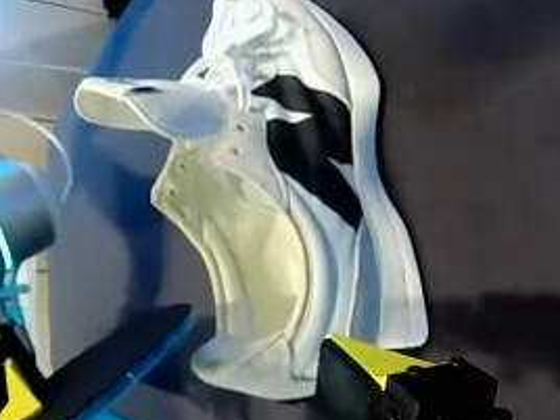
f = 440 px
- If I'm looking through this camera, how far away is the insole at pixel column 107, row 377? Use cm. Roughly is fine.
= 16
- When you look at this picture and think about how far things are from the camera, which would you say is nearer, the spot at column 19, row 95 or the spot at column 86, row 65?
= spot at column 19, row 95
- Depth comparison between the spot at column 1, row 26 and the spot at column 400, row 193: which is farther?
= spot at column 1, row 26
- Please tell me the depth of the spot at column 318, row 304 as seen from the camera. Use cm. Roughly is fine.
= 20
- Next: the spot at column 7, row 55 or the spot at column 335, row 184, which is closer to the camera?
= spot at column 335, row 184
